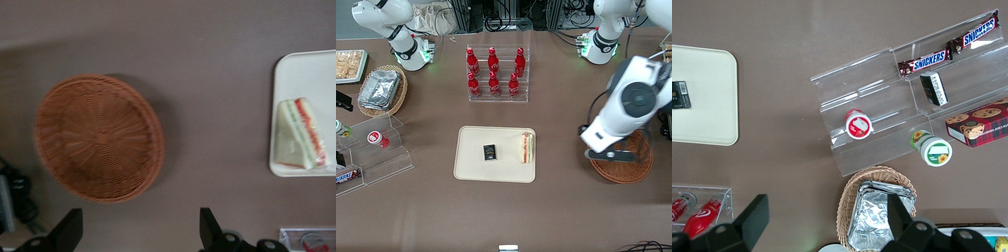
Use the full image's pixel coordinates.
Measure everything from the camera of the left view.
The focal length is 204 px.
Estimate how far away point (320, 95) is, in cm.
41.5
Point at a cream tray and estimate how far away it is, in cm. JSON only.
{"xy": [309, 74], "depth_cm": 40.5}
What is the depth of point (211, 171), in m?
0.486
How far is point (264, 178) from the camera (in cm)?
47.6
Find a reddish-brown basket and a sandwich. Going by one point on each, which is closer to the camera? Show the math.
Reddish-brown basket: at (97, 138), depth ≈ 48.0 cm
Sandwich: at (300, 134), depth ≈ 39.9 cm
Comparison: 39.9 < 48.0
Closer: sandwich
